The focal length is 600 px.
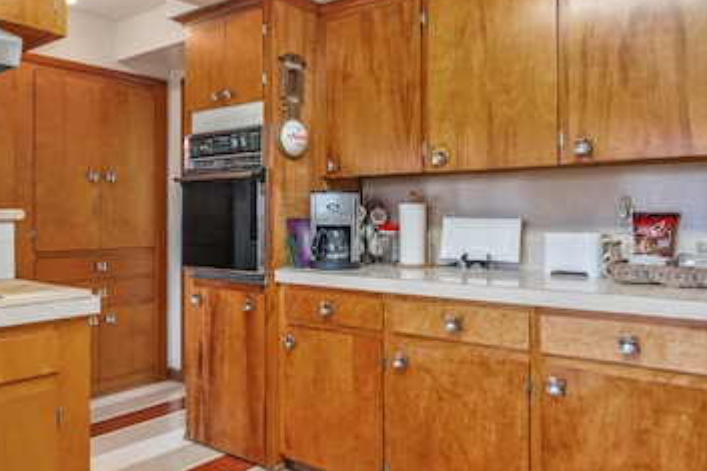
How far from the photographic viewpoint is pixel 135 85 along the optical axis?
14.1ft

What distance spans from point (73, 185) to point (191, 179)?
1.33m

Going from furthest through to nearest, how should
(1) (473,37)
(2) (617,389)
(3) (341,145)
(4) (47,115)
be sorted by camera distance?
(4) (47,115)
(3) (341,145)
(1) (473,37)
(2) (617,389)

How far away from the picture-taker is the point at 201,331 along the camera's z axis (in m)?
3.09

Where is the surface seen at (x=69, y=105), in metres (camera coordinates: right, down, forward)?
(-1.81, -0.83, 3.95)

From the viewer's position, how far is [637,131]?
2.04m

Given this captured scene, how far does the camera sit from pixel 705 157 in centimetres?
195

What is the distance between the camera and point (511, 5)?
2.34m

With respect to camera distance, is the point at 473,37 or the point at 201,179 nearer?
the point at 473,37

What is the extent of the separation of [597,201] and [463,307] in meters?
0.80

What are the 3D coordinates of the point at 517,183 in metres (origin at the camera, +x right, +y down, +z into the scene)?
(0.75, -0.24, 2.66)

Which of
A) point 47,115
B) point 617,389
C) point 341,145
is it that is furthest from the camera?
point 47,115

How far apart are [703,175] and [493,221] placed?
2.84ft

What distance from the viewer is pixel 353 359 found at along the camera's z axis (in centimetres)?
248

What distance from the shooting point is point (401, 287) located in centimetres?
228

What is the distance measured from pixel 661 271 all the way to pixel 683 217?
16.2 inches

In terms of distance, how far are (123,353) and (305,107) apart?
233 centimetres

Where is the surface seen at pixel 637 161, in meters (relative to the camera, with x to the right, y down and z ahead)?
(1.03, -0.27, 2.09)

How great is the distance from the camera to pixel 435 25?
256 cm

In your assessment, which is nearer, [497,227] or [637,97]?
[637,97]

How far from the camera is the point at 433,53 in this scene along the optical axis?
2563mm

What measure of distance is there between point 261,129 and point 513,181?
3.87 ft

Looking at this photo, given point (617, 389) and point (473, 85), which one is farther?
point (473, 85)
